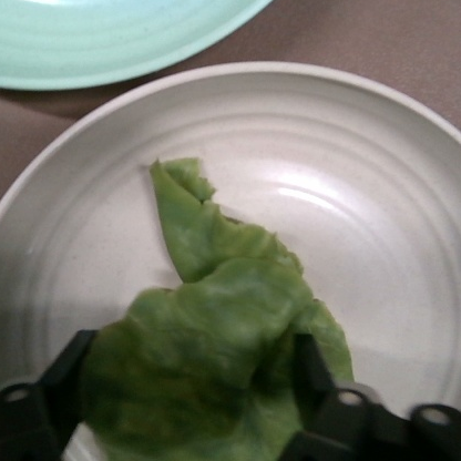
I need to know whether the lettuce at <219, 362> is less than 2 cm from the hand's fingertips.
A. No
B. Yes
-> A. No
